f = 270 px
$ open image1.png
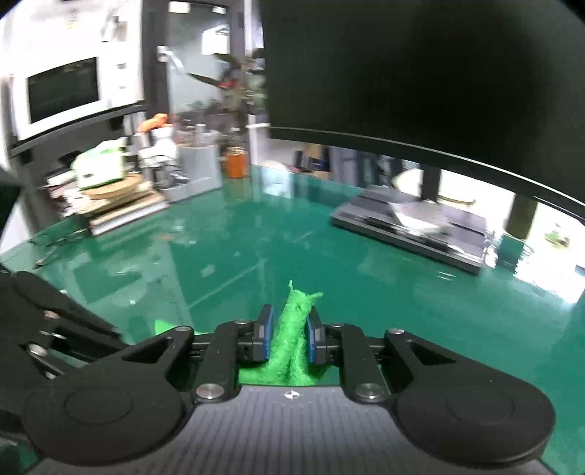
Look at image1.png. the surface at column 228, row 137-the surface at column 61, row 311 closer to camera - the surface at column 61, row 311
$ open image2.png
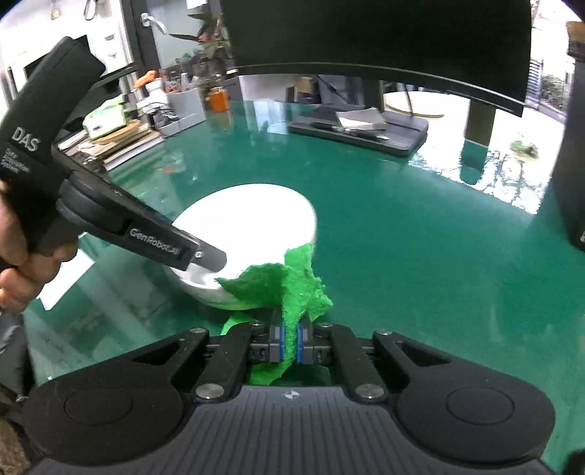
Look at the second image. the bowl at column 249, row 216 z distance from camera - 23.5 cm
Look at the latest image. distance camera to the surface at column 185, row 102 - 56.9 cm
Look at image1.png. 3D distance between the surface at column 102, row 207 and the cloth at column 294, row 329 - 44.1 cm
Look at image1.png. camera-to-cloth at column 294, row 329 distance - 12.2 cm
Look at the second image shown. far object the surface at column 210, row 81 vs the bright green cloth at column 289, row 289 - the surface at column 210, row 81
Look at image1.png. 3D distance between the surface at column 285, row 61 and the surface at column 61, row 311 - 43.7 cm
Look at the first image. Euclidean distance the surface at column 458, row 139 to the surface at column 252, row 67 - 61.3 cm
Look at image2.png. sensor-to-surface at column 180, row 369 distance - 6.4 cm
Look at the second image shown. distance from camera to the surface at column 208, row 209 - 22.9 cm
